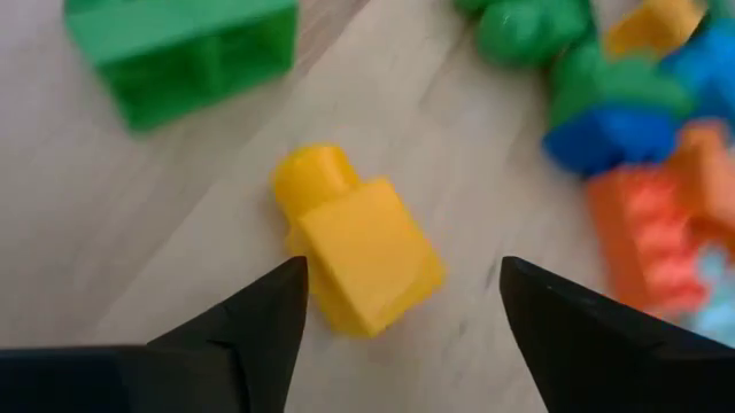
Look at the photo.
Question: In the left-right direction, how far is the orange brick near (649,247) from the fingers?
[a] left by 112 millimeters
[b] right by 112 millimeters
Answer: [b] right by 112 millimeters

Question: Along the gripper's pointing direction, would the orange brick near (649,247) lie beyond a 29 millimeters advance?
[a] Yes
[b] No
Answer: [a] Yes

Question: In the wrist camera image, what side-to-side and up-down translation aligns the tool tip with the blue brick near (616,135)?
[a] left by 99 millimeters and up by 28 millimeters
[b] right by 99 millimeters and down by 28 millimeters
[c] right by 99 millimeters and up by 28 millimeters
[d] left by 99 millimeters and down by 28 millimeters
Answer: [c] right by 99 millimeters and up by 28 millimeters

